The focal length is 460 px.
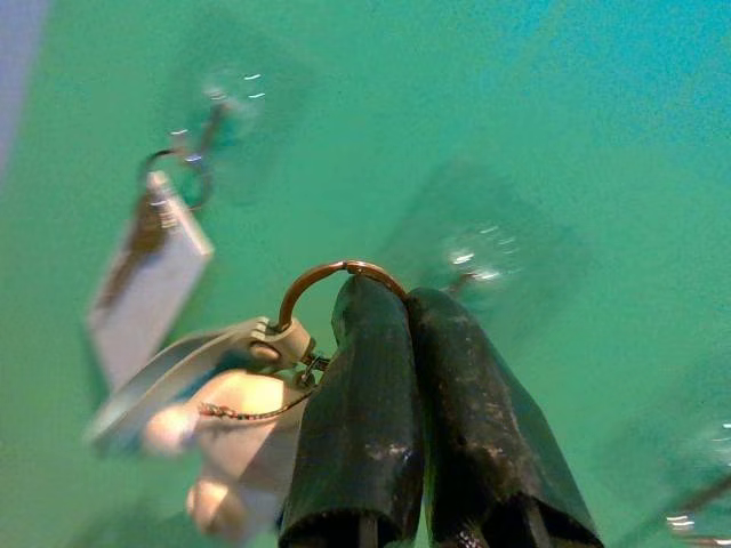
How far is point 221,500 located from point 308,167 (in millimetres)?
126

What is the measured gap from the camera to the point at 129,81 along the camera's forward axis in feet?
0.675

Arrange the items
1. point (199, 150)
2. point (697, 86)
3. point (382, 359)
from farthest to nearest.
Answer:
point (199, 150) → point (697, 86) → point (382, 359)

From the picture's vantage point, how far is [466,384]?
0.065 metres

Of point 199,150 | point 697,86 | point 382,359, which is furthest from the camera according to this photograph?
point 199,150

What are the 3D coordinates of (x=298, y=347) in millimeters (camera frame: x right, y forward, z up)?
(-16, 114, -20)

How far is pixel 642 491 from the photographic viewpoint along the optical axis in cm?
16.9

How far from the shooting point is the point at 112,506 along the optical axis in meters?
0.255

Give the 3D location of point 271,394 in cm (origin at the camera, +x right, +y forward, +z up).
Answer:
(-2.0, 10.2, -2.8)

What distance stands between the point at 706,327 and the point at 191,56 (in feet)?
0.725

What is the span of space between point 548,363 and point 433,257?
2.27 inches

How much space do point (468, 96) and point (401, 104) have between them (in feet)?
0.081

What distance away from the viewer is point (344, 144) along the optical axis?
0.180 meters

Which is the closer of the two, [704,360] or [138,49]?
[704,360]

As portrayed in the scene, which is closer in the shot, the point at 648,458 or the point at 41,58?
the point at 648,458

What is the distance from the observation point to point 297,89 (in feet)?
0.597

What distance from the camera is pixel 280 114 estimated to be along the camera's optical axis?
186mm

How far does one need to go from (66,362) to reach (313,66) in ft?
0.659

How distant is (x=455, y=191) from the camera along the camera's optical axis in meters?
0.170

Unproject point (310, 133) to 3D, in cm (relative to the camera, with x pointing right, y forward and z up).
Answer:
(-2.1, 18.3, 5.4)

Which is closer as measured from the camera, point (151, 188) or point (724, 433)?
point (724, 433)

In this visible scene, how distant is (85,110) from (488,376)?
0.230m

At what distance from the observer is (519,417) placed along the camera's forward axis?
0.202 ft
